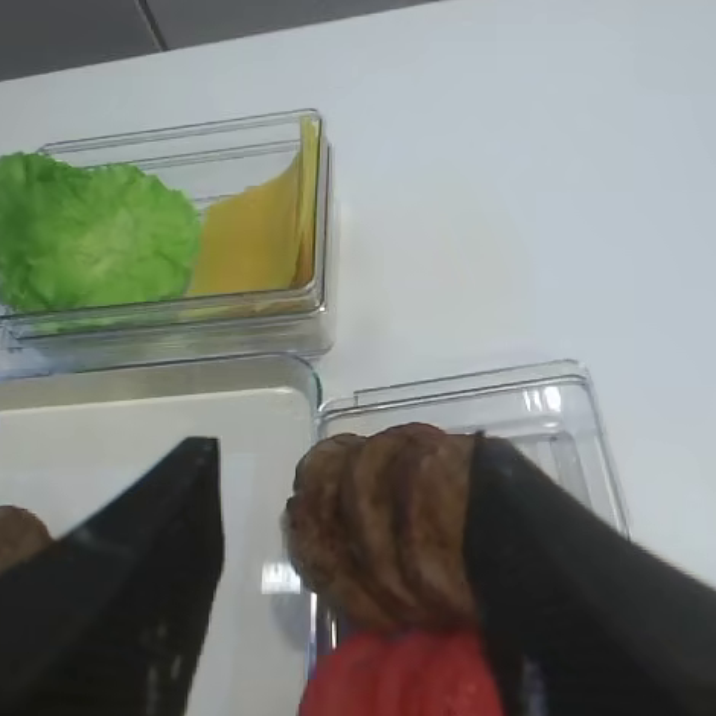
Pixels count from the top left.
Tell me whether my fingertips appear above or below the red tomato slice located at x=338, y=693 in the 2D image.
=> above
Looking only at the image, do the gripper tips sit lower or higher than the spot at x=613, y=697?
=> higher
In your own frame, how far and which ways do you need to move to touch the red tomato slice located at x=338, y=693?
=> left by 2 millimetres, down by 162 millimetres, forward by 122 millimetres
